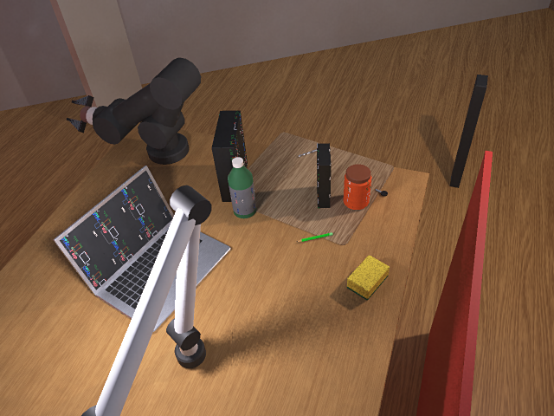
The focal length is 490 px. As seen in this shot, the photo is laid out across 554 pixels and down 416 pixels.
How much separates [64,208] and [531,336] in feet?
6.300

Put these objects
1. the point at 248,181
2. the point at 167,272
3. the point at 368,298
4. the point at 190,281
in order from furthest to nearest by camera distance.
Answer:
the point at 248,181
the point at 368,298
the point at 190,281
the point at 167,272

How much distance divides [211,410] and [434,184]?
2.104m

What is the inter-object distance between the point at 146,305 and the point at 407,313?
1.658m

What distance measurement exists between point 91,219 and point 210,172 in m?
0.466

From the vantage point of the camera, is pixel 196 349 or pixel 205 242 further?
pixel 205 242

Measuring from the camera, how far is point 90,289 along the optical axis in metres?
1.267

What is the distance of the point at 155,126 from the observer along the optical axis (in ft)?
5.068

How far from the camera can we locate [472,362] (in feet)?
3.231

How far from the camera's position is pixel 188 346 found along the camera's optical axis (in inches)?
42.12

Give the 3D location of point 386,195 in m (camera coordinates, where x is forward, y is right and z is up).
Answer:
(1.480, 0.328, 0.038)

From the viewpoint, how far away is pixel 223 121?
1438 millimetres

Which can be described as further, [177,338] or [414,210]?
[414,210]

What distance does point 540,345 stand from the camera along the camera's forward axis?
2085mm

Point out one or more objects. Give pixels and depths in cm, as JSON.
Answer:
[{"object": "box", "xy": [228, 148], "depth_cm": 135.4}, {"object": "laptop", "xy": [129, 245], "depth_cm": 133.7}, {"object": "bottle", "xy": [241, 190], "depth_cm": 136.9}]

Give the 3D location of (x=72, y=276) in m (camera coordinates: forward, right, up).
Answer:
(1.341, -0.556, -0.184)

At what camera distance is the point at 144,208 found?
1.361 metres

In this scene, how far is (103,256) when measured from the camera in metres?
1.281
